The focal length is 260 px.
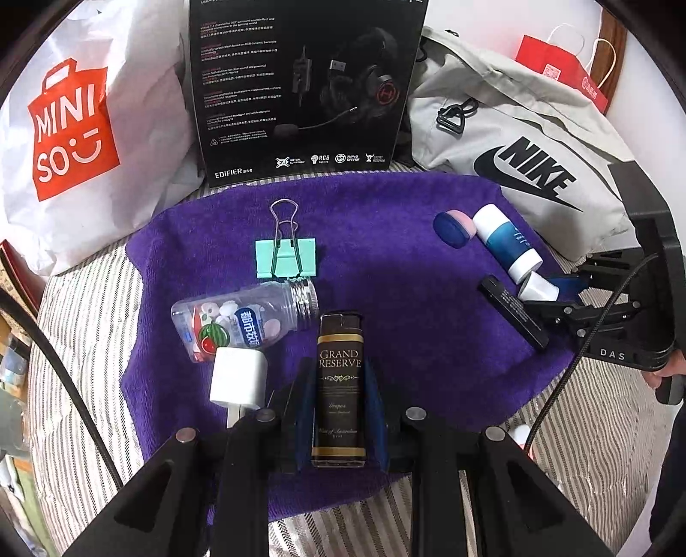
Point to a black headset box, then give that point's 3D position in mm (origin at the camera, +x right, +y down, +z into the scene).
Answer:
(308,85), at (-28, -192, 180)

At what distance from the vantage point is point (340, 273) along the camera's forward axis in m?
0.190

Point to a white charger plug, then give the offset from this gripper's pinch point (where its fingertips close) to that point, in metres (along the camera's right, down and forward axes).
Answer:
[237, 378], offset (-0.049, 0.005, -0.014)

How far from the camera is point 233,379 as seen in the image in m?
0.116

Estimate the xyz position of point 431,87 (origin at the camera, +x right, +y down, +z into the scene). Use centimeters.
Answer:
(10.1, -23.2, 20.9)

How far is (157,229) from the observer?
0.156 m

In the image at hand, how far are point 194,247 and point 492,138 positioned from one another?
311 mm

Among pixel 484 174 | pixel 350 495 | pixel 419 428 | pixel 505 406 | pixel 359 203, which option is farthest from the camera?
pixel 484 174

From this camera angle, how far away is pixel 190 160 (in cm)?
20.5

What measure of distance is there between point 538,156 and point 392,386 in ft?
0.959

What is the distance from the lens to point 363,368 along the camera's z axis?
118mm

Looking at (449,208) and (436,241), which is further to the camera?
(449,208)

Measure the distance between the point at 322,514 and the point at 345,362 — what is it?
91 mm

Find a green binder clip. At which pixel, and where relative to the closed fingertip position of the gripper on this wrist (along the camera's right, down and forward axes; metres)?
(286, 258), offset (-0.036, -0.061, 0.045)

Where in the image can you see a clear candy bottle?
[244,321]

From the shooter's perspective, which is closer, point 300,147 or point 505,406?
point 505,406

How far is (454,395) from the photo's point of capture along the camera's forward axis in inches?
5.85

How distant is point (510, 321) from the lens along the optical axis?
180 millimetres

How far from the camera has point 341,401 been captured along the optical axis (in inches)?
4.30

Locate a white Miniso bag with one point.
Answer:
(73, 129)

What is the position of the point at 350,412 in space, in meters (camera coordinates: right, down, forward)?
(0.005, 0.050, 0.106)

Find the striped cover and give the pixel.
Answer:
(86, 321)

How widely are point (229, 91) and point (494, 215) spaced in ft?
0.872
